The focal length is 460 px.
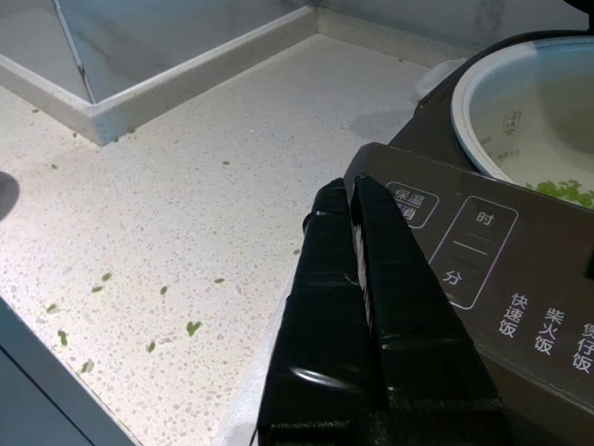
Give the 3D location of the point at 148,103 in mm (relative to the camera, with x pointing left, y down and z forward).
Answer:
(183, -149, 571)

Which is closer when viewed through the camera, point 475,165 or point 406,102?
point 475,165

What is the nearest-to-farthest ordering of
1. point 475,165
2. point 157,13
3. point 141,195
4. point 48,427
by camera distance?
point 475,165 → point 141,195 → point 157,13 → point 48,427

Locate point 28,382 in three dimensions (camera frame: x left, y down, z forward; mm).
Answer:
(383, 227, 673)

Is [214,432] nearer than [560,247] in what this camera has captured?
No

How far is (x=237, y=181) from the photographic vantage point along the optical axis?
1.611 ft

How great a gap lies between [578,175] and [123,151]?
469mm

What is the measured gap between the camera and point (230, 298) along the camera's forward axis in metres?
0.383

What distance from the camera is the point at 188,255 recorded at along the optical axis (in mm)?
419

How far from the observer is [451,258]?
15.6 cm

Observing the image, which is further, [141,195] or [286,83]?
[286,83]

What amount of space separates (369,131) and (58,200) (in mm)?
350

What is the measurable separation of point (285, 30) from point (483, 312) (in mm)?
655

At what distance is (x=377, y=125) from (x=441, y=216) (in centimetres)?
40.7

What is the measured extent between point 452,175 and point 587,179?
255 mm

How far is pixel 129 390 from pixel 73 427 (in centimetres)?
56.6

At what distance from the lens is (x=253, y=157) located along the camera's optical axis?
1.703 ft

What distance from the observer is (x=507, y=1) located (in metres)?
0.559

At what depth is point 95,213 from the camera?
46.3 cm

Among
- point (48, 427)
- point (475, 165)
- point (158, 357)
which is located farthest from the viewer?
point (48, 427)

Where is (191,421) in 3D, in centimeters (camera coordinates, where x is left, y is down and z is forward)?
(7.1, 13.4, 31.5)

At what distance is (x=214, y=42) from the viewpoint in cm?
62.6

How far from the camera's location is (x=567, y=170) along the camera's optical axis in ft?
1.198
